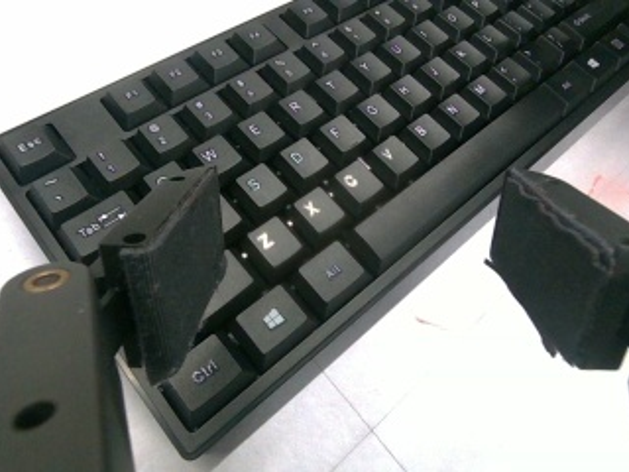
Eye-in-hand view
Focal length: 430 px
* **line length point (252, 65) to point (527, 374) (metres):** 0.156
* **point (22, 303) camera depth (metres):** 0.067
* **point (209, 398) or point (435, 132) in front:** point (209, 398)
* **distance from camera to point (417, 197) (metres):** 0.151
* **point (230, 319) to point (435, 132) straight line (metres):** 0.103
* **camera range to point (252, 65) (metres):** 0.175
